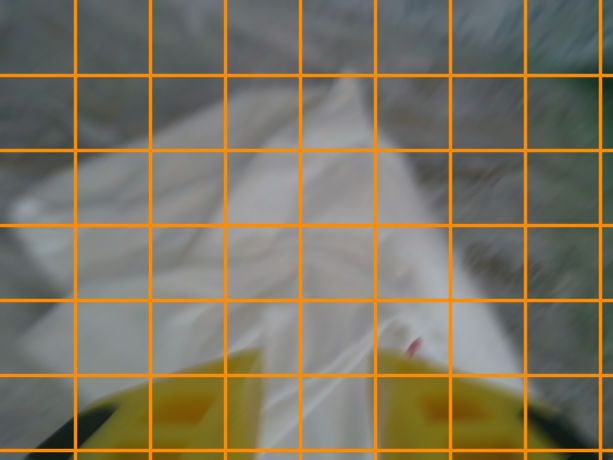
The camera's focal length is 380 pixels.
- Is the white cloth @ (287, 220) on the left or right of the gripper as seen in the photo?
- With respect to the fingers, the white cloth @ (287, 220) is located on the left.
